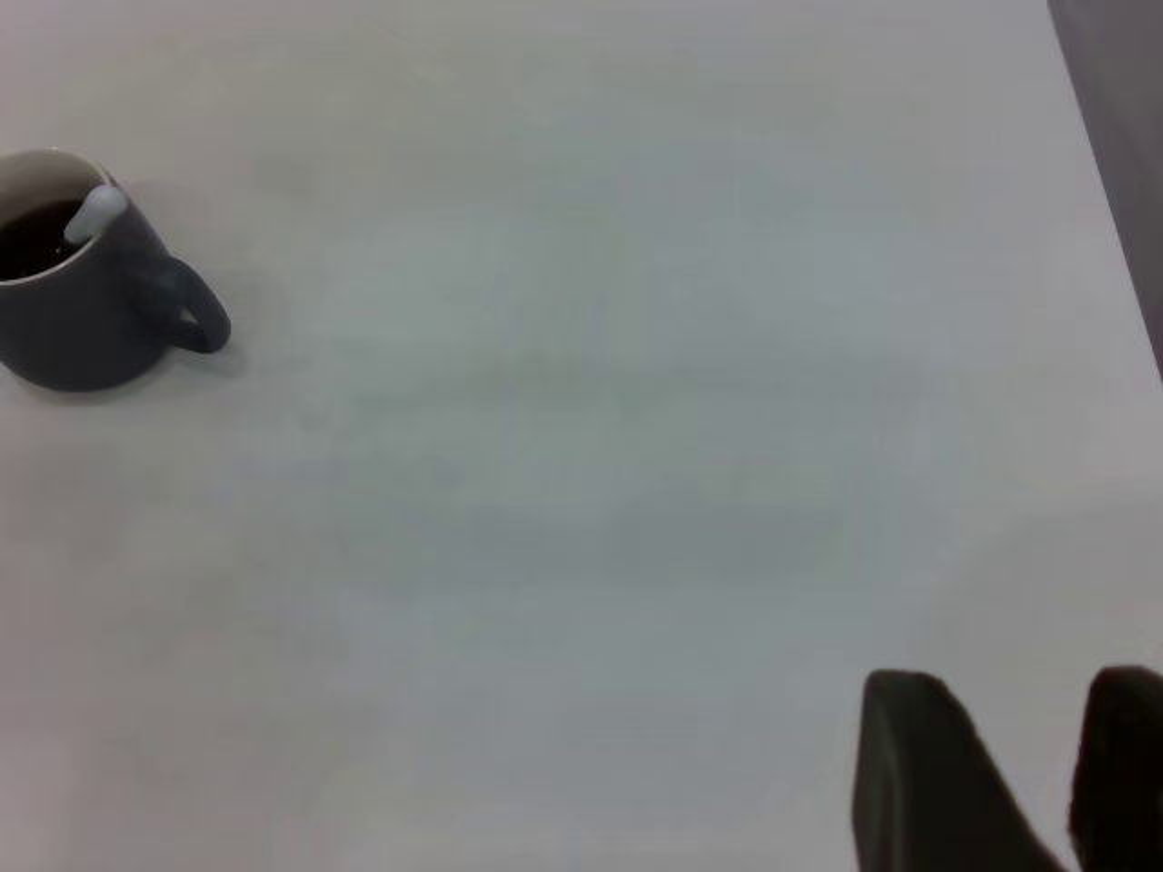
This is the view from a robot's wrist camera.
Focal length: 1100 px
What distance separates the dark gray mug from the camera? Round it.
Depth: 52 cm.

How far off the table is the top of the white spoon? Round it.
Its top is 8 cm up.

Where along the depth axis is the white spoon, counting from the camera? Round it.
I'd estimate 50 cm.

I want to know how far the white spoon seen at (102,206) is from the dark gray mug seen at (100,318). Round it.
Best guess: 5 cm.

